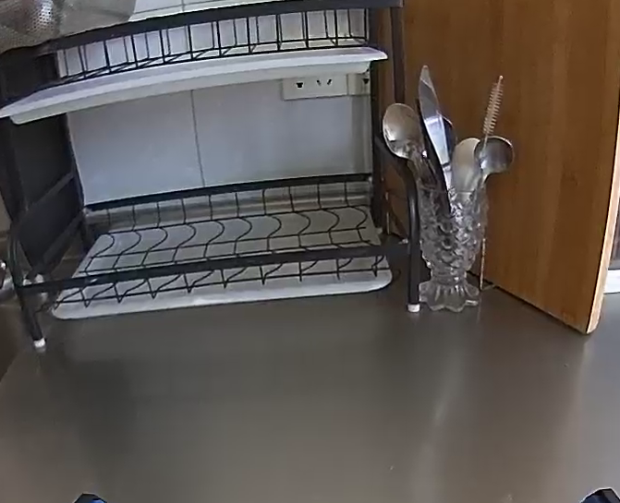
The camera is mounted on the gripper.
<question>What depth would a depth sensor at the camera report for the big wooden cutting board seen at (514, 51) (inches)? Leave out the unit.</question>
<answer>19.1</answer>
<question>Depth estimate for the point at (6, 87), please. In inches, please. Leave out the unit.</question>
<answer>19.5</answer>
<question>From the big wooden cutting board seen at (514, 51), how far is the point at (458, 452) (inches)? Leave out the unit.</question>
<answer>14.2</answer>
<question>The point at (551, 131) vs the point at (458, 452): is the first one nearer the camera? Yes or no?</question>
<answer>No</answer>
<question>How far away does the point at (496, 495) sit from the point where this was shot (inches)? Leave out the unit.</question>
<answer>13.0</answer>
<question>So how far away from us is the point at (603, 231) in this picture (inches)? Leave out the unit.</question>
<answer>17.7</answer>
